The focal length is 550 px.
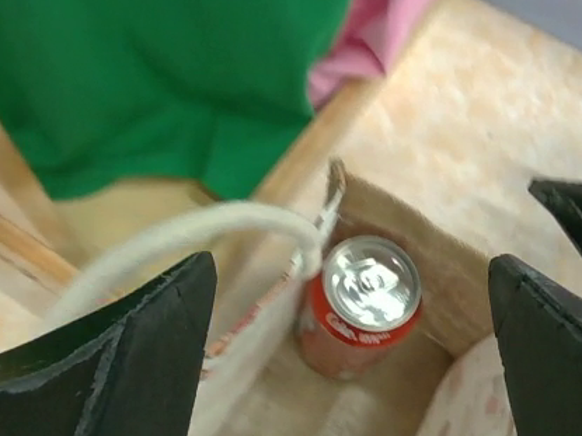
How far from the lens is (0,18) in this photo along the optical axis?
11.16 inches

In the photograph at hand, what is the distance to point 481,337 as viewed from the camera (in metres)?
0.322

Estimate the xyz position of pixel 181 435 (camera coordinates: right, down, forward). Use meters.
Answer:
(-0.024, 0.048, 0.126)

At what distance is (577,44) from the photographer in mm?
620

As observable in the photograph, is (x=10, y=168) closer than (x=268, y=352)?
Yes

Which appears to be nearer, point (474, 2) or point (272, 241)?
point (272, 241)

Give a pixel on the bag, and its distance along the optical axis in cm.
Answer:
(448,275), 29.7 cm

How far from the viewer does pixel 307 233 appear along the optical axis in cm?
24.4

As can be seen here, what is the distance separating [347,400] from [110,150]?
0.253 m

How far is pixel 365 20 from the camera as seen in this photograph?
42.8 centimetres

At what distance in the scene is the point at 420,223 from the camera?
0.897ft

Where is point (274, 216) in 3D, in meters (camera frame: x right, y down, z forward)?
(-0.006, -0.001, 0.211)

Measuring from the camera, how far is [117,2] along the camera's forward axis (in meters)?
0.301

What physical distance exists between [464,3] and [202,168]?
0.358m

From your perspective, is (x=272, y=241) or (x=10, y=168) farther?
(x=272, y=241)

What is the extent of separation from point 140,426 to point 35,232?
0.906 feet

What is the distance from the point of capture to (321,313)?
0.298m
